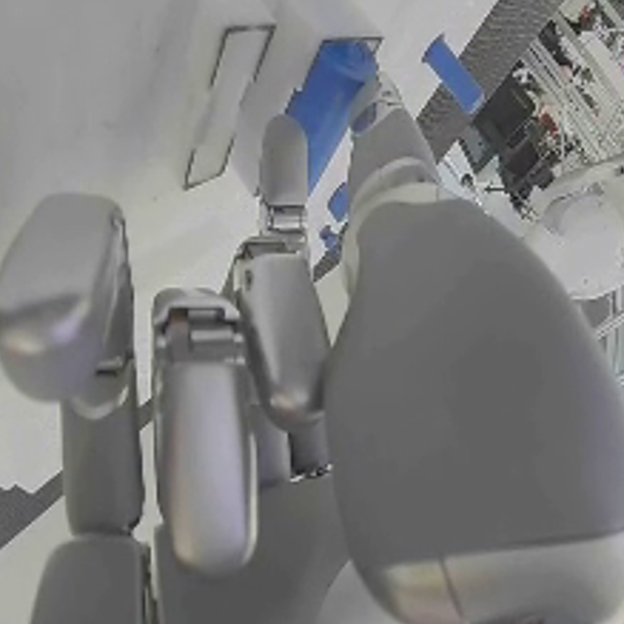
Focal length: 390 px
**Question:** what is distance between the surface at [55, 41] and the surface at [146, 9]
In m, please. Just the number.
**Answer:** 0.023

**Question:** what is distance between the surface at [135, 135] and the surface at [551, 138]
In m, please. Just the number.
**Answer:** 1.868

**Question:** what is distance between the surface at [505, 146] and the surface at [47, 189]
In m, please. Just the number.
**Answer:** 1.950

